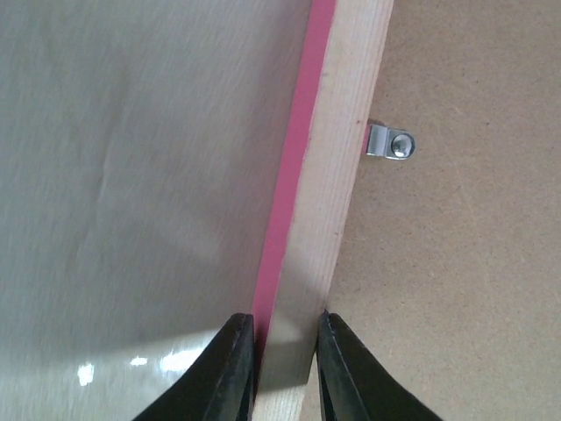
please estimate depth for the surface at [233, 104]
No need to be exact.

9 cm

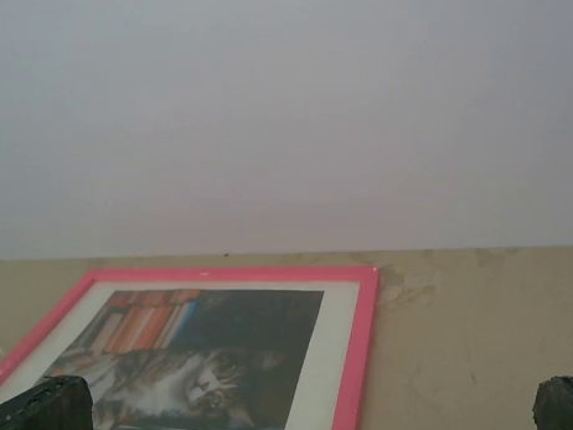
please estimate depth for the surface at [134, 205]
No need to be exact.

73 cm

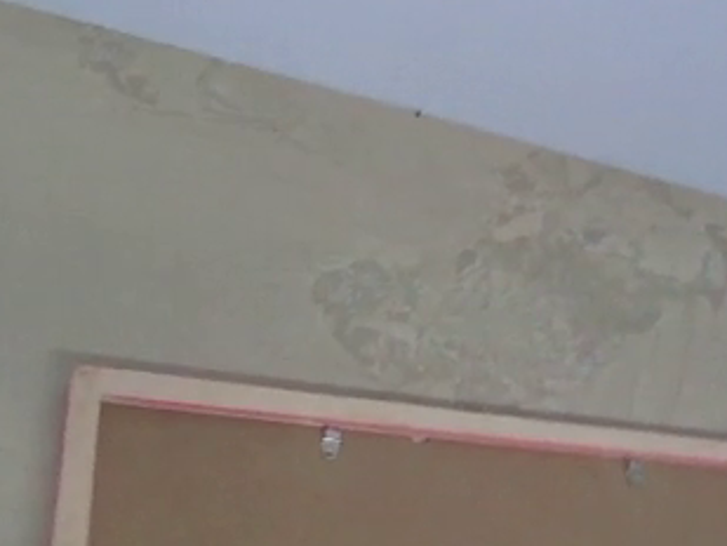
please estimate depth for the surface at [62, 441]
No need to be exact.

41 cm

